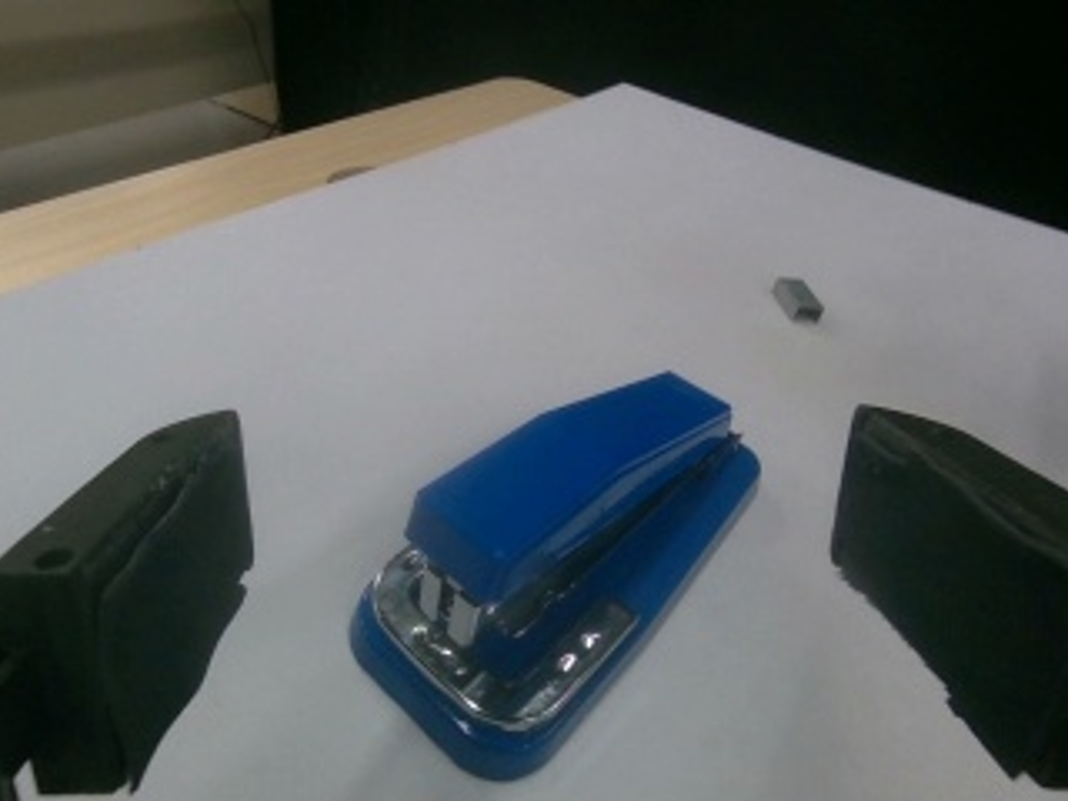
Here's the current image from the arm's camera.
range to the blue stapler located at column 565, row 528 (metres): 0.15
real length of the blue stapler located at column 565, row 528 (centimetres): 11
